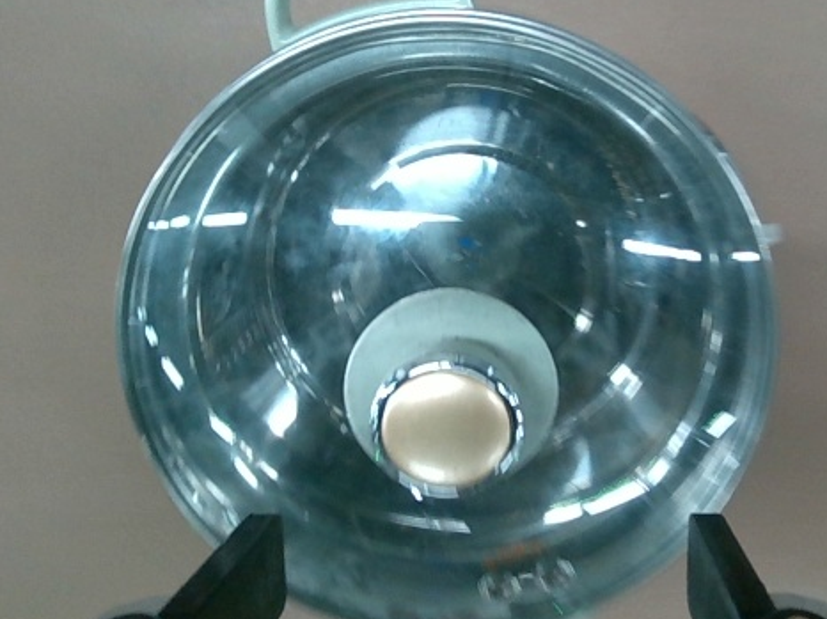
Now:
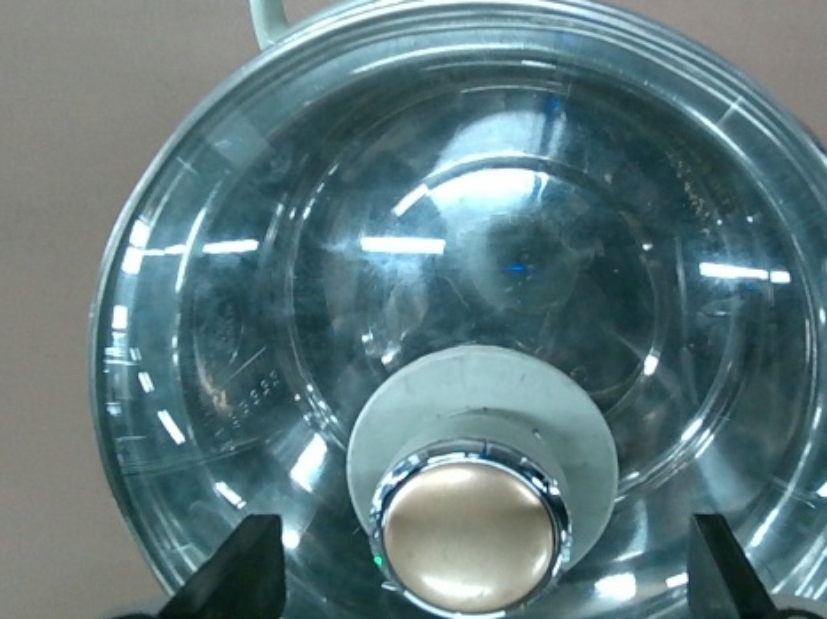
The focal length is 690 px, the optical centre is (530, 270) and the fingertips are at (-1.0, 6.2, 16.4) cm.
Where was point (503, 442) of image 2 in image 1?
[474, 355]
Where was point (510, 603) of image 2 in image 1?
[477, 478]
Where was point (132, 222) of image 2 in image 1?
[152, 201]
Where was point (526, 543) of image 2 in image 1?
[490, 433]
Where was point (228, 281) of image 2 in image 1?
[224, 248]
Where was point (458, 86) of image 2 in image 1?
[428, 84]
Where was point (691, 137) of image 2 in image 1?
[619, 134]
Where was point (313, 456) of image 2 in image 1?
[286, 401]
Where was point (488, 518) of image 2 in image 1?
[462, 413]
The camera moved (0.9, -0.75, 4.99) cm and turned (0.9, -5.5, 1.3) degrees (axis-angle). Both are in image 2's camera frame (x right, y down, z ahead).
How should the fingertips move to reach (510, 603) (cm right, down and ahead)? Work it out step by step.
Same point in image 1: (477, 478)
Lens distortion: small
Corrected for the turn = (477, 478) rotated by (-0.9, 5.5, -1.3) degrees = (548, 490)
Disparity in y = 490 − 603 = -113 px
Pixels from centre = 490 − 270 = 220 px
Depth = (focal length × move down − pixels from centre × move ahead) ÷ disparity = (690 × (-0.75) − 220 × 4.99) ÷ (-113) = (-517.5 − 1097.8) ÷ (-113) = -1615.3 ÷ (-113) = 14.3 cm
Right of the camera = (x − centre x) × depth ÷ focal length = (510 − 530) × 14.3 ÷ 690 = -0.4 cm
Down from the camera = (y − centre y) × depth ÷ focal length = (603 − 270) × 14.3 ÷ 690 = 6.9 cm
Offset = (right, down, depth) − fingertips = (-0.4, 6.9, 14.3) − (-1.0, 6.2, 16.4) = (0.6, 0.7, -2.1) cm
Between the fingers? yes
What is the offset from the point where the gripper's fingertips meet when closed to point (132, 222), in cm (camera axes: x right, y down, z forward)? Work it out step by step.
Same point in image 1: (152, 201)
Lens distortion: small
Corrected for the turn = (152, 201) rotated by (-0.9, 5.5, -1.3) degrees = (233, 222)
Disparity in x = 233 − 132 = 101 px
Pixels from centre = 233 − 530 = -297 px
Depth = (focal length × move right − pixels from centre × move ahead) ÷ disparity = (690 × 0.9 − (-297) × 4.99) ÷ 101 = (621 − (-1482.03)) ÷ 101 = 2103.03 ÷ 101 = 20.8 cm
Right of the camera = (x − centre x) × depth ÷ focal length = (132 − 530) × 20.8 ÷ 690 = -12.0 cm
Down from the camera = (y − centre y) × depth ÷ focal length = (222 − 270) × 20.8 ÷ 690 = -1.4 cm
Offset = (right, down, depth) − fingertips = (-12.0, -1.4, 20.8) − (-1.0, 6.2, 16.4) = (-11.0, -7.6, 4.4) cm
Between the fingers? no
